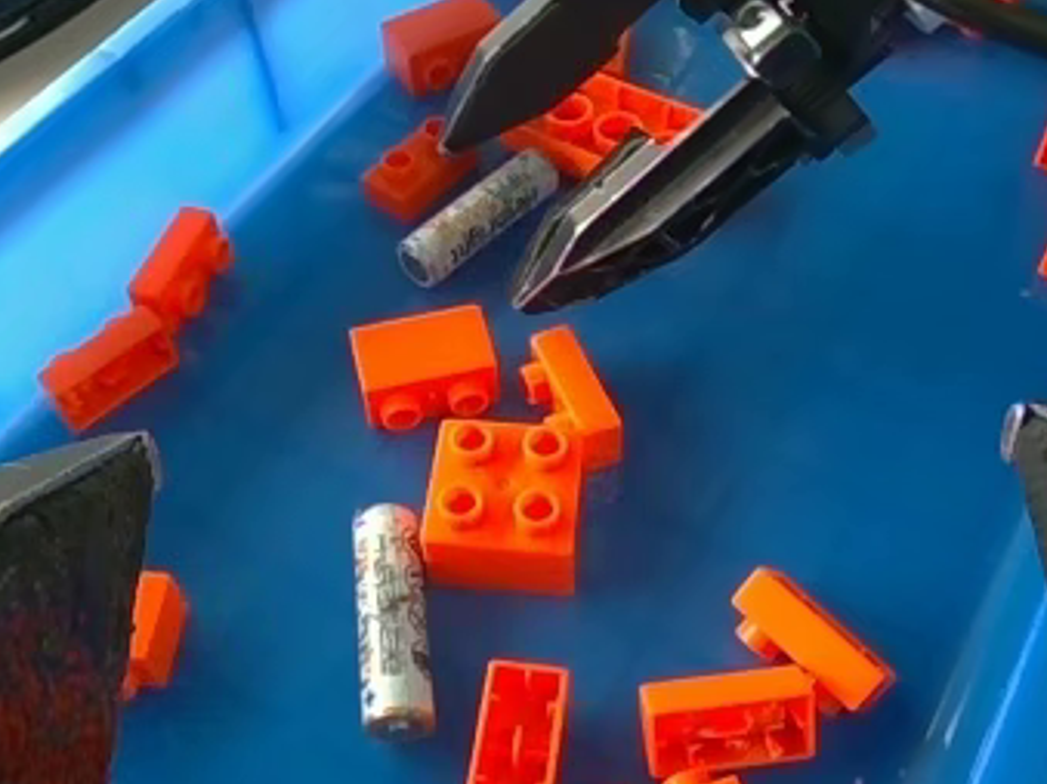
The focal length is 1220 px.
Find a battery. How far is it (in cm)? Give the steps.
Location: (396, 683)
Opposite edges: (384, 504), (400, 738)
Apparent size = sqrt((400 - 384)^2 + (738 - 504)^2) = 235 px
Physical size: about 4.4 cm
Distance = focal length * physical size / apparent size = 1220 * 4.4 / 235 = 22.8 cm
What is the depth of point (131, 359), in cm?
26.7
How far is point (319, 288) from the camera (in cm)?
28.5
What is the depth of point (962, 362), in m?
0.256
